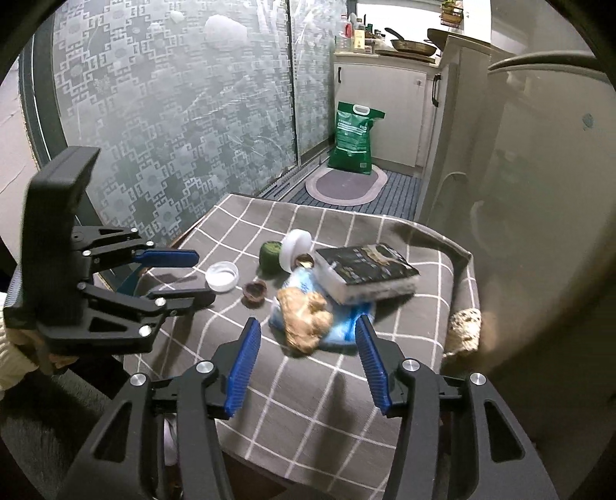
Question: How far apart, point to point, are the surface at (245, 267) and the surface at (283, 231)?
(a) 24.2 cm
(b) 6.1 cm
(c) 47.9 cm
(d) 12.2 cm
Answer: b

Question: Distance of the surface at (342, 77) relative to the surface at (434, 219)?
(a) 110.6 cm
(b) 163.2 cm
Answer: a

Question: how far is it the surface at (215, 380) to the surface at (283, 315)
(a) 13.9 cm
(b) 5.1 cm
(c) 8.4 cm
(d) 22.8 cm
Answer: c

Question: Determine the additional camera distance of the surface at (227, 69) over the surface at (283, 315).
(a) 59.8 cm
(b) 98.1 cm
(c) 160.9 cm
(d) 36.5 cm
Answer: d

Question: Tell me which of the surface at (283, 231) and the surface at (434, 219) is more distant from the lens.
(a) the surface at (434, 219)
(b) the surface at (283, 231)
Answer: a

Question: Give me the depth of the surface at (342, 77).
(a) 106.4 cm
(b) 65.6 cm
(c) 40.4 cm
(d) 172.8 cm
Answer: a

